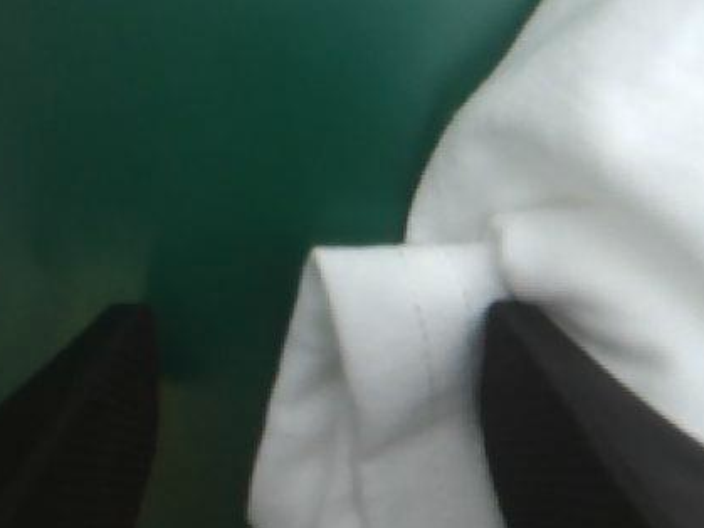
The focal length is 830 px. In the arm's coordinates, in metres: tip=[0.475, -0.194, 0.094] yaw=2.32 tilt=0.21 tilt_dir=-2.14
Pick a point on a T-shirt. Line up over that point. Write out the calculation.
T-shirt: at (378, 355)
Going straight down, the gripper lands at: (330, 361)
Error right in the picture ≈ 0.007 m
Error up in the picture ≈ 0.003 m
Picture right, in the arm's axes = (cos(yaw), sin(yaw)) = (cos(2.32), sin(2.32)) = (-0.681, 0.732)
Picture up, in the arm's axes = (-sin(yaw), cos(yaw)) = (-0.732, -0.681)
Move = error right × picture right + error up × picture up = 0.007 × (-0.681, 0.732) + 0.003 × (-0.732, -0.681) = (-0.007, 0.003) m
Target = tip + move = (0.475, -0.194) + (-0.007, 0.003) = (0.468, -0.191) m
Length of the move = √((-0.007)² + 0.003²) = 0.008 m
Already lined up (within 0.02 m)? 0.008 < 0.02, so yes
